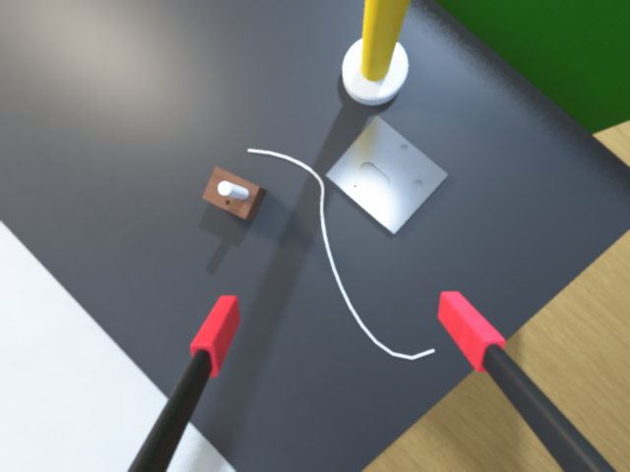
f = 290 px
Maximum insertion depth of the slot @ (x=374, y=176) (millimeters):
6
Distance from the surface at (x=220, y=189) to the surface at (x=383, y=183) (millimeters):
229
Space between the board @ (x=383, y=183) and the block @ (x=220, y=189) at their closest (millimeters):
93
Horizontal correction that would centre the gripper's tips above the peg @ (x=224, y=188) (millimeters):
169
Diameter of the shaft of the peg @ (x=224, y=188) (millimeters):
16
